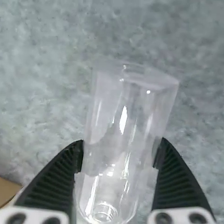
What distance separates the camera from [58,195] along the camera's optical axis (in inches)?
3.47

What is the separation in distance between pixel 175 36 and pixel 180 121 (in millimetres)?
57

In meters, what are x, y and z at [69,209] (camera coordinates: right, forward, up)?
(-0.016, 0.084, -0.038)

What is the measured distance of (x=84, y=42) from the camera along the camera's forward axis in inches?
6.24

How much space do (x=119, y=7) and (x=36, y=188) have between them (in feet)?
0.394

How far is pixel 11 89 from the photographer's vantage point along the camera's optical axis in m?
0.196

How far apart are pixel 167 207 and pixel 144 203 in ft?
0.342

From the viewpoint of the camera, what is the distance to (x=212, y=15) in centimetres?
12.3

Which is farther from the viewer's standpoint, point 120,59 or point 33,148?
point 33,148

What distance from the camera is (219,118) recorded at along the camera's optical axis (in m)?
0.137

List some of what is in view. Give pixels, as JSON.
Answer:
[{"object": "clear plastic bottle", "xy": [126, 121]}]

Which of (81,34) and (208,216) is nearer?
(208,216)

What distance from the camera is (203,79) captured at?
0.134 meters

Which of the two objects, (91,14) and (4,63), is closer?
(91,14)

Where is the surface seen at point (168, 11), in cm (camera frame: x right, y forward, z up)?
(3.6, 13.2, 6.3)

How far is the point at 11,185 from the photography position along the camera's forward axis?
225 millimetres

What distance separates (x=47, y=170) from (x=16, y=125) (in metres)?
0.121

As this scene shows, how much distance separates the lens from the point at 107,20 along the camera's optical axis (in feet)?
0.483
